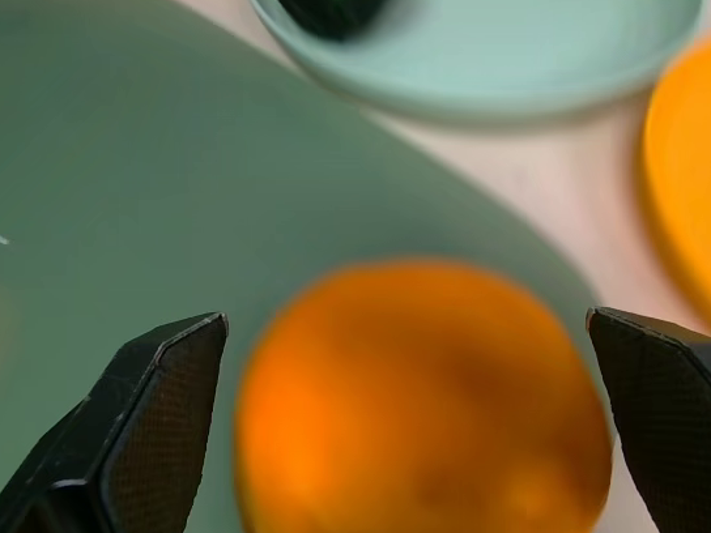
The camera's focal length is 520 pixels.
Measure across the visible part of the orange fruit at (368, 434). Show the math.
True span ~ 6.8 cm
Opposite edges: (235, 434), (608, 434)
Span in the image = 608 - 235 = 373 px
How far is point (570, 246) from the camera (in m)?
0.170
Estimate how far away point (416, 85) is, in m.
0.201
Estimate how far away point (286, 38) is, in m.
0.214
